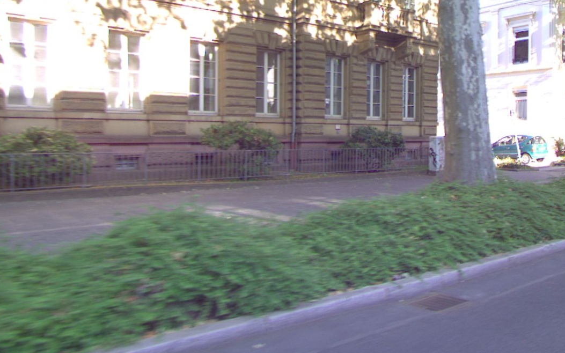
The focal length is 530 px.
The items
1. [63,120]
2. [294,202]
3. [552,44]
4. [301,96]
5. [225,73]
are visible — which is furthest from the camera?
[552,44]

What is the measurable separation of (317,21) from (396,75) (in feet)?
14.9

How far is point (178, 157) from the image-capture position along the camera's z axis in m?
16.5

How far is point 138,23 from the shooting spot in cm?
1561

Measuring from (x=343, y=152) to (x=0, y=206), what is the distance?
12.5 meters

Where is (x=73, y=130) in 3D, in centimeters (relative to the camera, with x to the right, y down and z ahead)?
(-496, -108, 1308)

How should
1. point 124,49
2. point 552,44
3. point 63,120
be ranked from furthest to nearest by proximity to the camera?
point 552,44, point 124,49, point 63,120

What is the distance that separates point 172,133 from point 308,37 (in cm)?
589

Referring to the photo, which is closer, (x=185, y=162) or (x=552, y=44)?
(x=185, y=162)

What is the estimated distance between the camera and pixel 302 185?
45.8 ft

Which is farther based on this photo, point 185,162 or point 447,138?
point 185,162

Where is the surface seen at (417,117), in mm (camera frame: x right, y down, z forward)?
(5947, -2480, 22900)

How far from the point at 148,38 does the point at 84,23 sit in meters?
1.89

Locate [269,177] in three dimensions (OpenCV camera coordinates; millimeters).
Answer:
(-386, 10, 16354)

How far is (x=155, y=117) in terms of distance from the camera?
16146mm

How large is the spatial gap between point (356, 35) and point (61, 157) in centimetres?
1215

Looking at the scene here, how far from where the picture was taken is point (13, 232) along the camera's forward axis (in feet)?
25.8

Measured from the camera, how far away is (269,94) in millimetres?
20794

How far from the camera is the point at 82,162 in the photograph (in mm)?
12559

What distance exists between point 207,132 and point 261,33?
503 centimetres

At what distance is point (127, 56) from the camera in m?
15.9

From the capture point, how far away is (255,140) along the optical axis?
15.2 meters

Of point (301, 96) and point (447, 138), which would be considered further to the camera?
point (301, 96)
